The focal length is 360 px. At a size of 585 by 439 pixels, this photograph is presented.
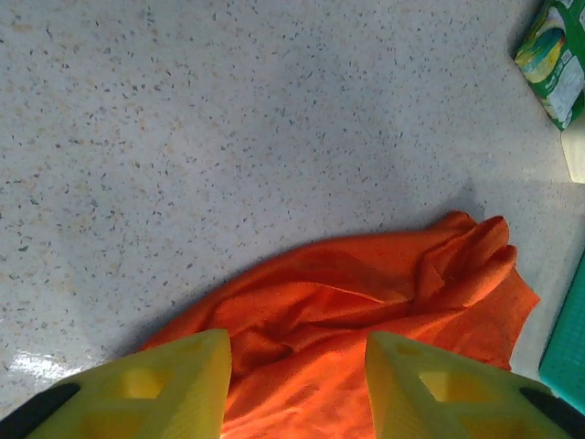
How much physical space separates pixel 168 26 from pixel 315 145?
0.417 ft

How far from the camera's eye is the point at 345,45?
0.894 ft

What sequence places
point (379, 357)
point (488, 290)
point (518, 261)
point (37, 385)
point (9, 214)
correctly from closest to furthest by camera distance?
point (379, 357) < point (9, 214) < point (37, 385) < point (488, 290) < point (518, 261)

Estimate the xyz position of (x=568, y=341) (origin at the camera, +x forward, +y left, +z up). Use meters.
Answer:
(0.572, -0.448, -0.199)

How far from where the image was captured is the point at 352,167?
0.299 m

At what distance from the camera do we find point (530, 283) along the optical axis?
52.3cm

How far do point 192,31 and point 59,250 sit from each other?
0.149 m

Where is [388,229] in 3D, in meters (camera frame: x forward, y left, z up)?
(0.336, -0.090, -0.010)

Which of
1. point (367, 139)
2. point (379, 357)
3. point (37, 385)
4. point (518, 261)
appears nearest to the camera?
point (379, 357)

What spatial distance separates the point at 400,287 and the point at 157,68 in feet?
0.875

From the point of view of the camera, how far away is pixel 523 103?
422 millimetres

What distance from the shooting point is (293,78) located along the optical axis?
0.255 metres

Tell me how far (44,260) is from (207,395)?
170 millimetres

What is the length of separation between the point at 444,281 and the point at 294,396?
184 mm

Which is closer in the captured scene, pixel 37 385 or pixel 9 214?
pixel 9 214

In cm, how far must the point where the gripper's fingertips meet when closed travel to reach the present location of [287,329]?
19.0

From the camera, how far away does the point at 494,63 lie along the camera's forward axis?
377 mm

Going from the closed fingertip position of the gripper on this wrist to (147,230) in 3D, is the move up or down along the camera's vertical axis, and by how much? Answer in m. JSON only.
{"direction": "up", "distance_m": 0.027}

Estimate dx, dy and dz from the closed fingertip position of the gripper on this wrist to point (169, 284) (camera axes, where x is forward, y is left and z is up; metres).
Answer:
(0.141, 0.082, -0.009)

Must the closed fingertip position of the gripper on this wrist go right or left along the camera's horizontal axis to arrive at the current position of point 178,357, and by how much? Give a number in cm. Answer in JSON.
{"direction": "left", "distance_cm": 2.5}

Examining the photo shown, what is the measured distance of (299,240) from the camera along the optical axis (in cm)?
28.3

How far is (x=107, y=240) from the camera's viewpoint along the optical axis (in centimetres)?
20.9

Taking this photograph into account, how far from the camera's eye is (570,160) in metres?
0.501

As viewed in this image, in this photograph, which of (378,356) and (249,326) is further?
(249,326)

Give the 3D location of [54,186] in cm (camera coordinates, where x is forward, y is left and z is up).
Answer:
(19.1, 12.9, 1.8)

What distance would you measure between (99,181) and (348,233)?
7.71 inches
